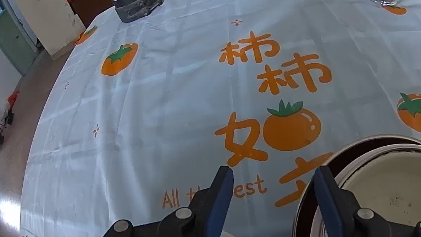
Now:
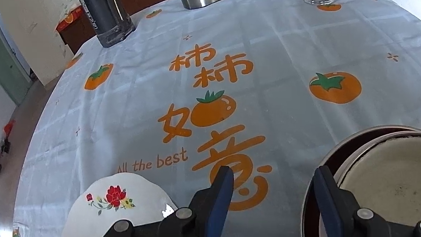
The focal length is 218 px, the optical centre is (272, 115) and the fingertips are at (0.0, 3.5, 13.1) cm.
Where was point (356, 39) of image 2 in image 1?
out of view
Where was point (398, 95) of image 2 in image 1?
out of view
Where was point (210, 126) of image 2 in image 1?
[293, 150]
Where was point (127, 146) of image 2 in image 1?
[173, 164]
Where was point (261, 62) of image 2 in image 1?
[340, 69]
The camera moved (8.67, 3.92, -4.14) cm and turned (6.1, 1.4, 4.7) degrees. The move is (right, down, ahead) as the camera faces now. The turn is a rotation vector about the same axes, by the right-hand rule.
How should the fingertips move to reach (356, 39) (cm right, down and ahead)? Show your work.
In image 1: out of view, so can't triangulate
Depth by eye ≈ 30.8 cm
Right of the camera ≈ 13.1 cm
Down from the camera ≈ -11.8 cm
From the fingertips = (right, down, depth) − fingertips = (13.1, -11.8, 30.8) − (0.0, 3.5, 13.1) = (13.1, -15.3, 17.7) cm
Between the fingers? no
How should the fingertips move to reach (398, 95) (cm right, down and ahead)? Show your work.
In image 1: out of view, so can't triangulate
Depth by eye ≈ 23.0 cm
Right of the camera ≈ 15.2 cm
Down from the camera ≈ -2.4 cm
From the fingertips = (right, down, depth) − fingertips = (15.2, -2.4, 23.0) − (0.0, 3.5, 13.1) = (15.2, -5.9, 9.9) cm
Between the fingers? no
